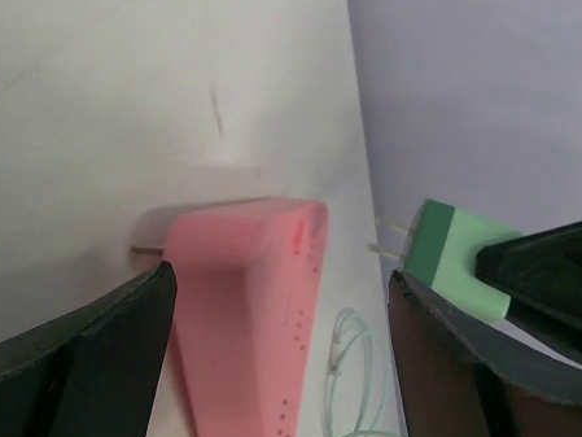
How far would I have to move to get from the spot at (475, 136) to the spot at (414, 313) in a straight line? Answer in metres.
Answer:
It's about 0.433 meters.
Checking: how far is the spot at (516, 199) from my camera right now? Answer in metres.
Answer:
The camera is 0.506 meters from the spot at (516, 199).
Which sits closer to the camera, the spot at (208, 335) or the spot at (555, 13), in this frame?
Answer:
The spot at (208, 335) is closest.
Determine whether the spot at (336, 249) or the spot at (414, 313) is closer to the camera.
Answer:
It's the spot at (414, 313).
